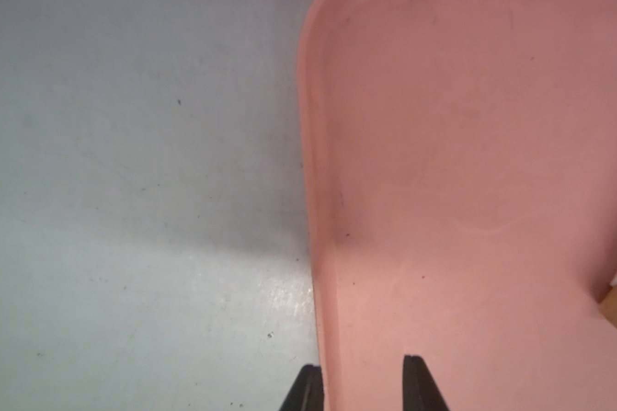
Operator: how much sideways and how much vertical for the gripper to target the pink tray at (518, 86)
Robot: Approximately 0.069 m right and 0.070 m up.
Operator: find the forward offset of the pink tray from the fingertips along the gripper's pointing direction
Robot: Close to 0.062 m.
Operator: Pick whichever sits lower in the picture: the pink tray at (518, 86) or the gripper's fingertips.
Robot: The gripper's fingertips are lower in the picture.
